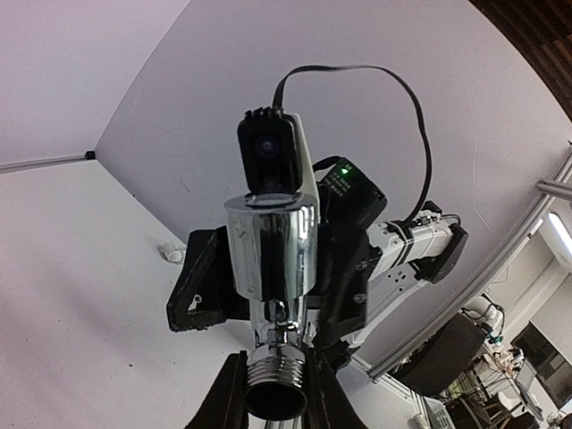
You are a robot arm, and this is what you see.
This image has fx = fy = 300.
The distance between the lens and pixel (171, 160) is 751 mm.
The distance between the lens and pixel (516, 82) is 563 mm.
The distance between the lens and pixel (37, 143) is 540 mm.
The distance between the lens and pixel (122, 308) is 456 mm.
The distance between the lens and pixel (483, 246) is 670 mm.
